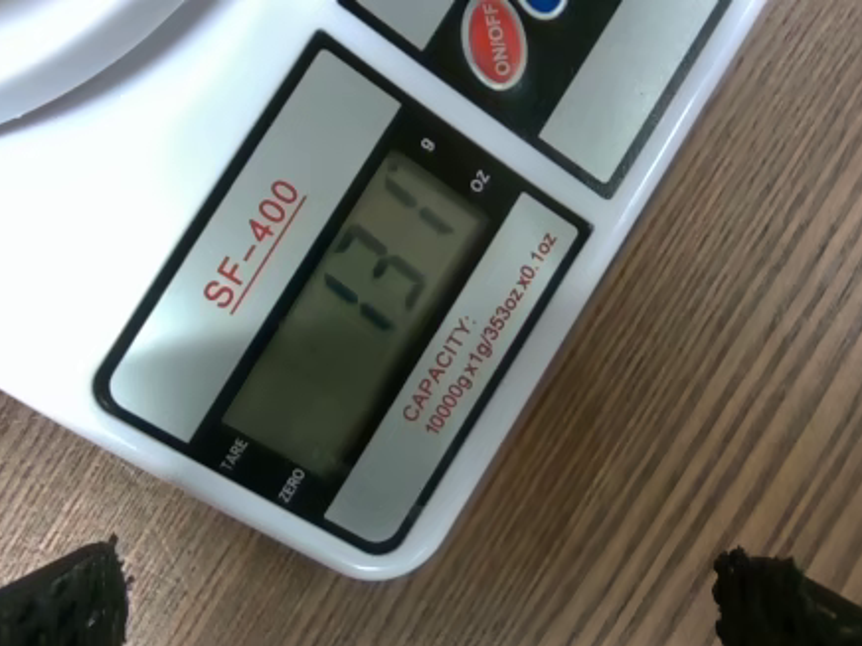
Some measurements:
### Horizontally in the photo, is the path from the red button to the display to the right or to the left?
left

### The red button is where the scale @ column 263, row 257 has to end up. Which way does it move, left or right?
right

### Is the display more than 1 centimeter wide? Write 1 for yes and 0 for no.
1

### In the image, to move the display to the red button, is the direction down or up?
up

